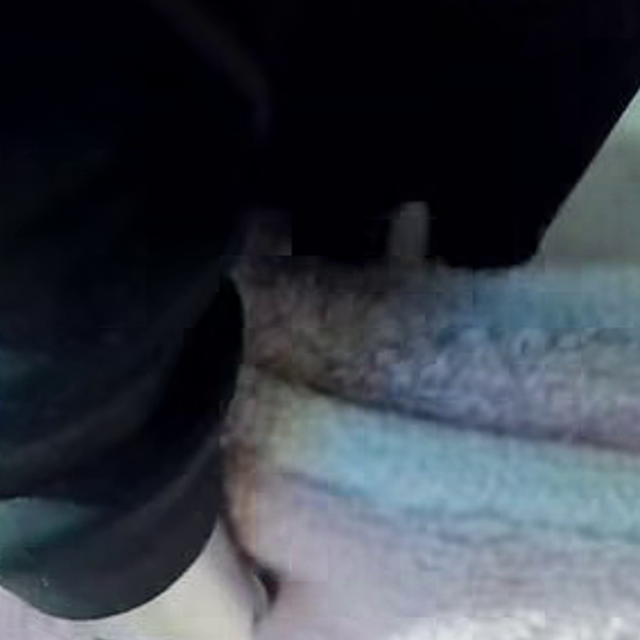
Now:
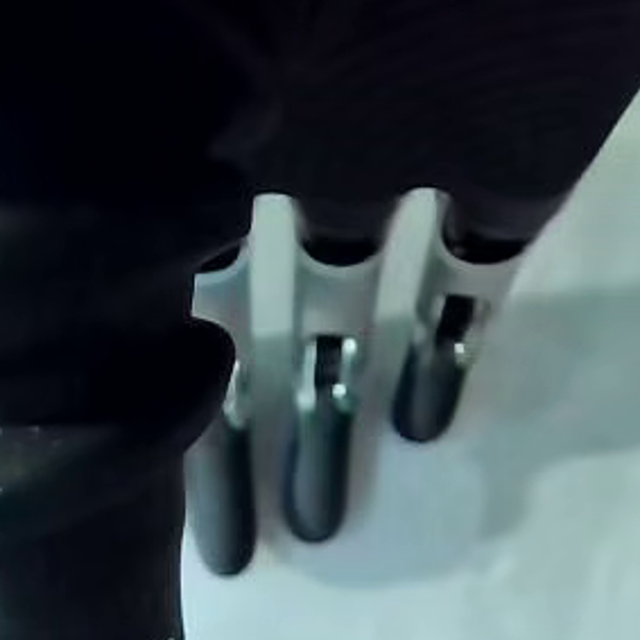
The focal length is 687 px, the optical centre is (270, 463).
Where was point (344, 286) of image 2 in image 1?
moved
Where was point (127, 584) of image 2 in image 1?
on the gripper
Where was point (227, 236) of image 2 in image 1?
on the gripper
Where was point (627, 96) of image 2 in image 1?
on the gripper
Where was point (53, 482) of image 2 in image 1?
on the gripper
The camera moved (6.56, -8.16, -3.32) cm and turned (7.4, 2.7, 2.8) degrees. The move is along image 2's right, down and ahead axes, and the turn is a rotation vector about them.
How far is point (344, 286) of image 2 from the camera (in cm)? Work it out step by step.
Same point in image 1: it moved, so can't triangulate
Estimated depth: about 13.4 cm
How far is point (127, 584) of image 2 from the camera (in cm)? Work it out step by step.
Same point in image 1: it moves with the camera, so can't triangulate
Estimated depth: about 6.8 cm
